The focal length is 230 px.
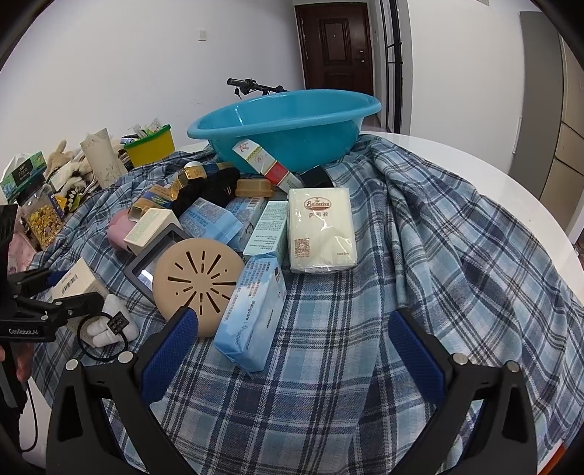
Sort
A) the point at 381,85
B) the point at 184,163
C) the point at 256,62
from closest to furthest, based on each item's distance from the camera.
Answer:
the point at 184,163 → the point at 256,62 → the point at 381,85

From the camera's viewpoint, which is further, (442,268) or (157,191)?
(157,191)

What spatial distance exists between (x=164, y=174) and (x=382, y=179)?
1.392 feet

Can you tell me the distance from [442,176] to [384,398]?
1.006 ft

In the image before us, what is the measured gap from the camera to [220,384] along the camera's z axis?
0.131 meters

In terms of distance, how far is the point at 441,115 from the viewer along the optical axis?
3.662 feet

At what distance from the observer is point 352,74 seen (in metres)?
3.039

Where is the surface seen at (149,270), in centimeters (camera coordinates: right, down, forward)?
(-12.3, 2.7, 16.6)

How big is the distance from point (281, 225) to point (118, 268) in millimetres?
223

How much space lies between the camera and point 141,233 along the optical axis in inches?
7.42

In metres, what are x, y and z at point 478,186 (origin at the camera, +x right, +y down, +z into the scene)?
(0.323, -0.091, 0.288)

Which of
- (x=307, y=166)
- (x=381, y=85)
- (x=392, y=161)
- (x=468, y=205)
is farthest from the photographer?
(x=381, y=85)

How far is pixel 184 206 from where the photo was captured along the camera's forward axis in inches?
8.95

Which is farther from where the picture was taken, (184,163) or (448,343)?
(184,163)

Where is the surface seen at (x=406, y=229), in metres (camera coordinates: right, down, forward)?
(0.106, -0.008, 0.192)

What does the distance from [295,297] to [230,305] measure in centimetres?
6.3

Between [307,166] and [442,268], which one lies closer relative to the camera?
[442,268]

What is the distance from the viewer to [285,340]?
0.154 metres

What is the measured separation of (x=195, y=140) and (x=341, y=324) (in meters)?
1.278

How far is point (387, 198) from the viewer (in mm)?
238

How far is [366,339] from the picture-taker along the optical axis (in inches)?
5.24

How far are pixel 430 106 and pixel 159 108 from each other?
159.1cm

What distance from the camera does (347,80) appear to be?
3.144 meters
